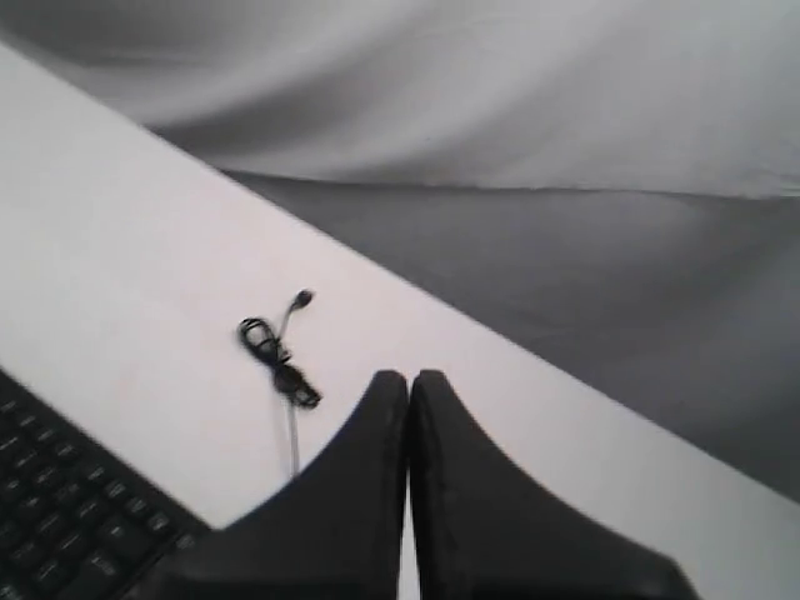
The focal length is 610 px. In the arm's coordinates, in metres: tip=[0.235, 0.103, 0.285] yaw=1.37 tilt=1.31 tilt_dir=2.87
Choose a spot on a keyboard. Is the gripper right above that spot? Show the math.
Keyboard: at (88, 528)
Going straight down, the gripper lands: below the picture
Error right in the picture ≈ -0.115 m
Error up in the picture ≈ 0.139 m
Picture right, in the arm's axes = (cos(yaw), sin(yaw)) = (cos(1.37), sin(1.37)) = (0.199, 0.980)
Picture up, in the arm's axes = (-sin(yaw), cos(yaw)) = (-0.980, 0.199)
Move = error right · picture right + error up · picture up = -0.115 · (0.199, 0.980) + 0.139 · (-0.980, 0.199) = (-0.159, -0.085) m
Goal = tip + move = (0.235, 0.103) + (-0.159, -0.085) = (0.076, 0.018) m
Length of the move = √((-0.159)² + (-0.085)²) = 0.180 m
Lined up (within 0.02 m)? 0.180 ≥ 0.02, so no
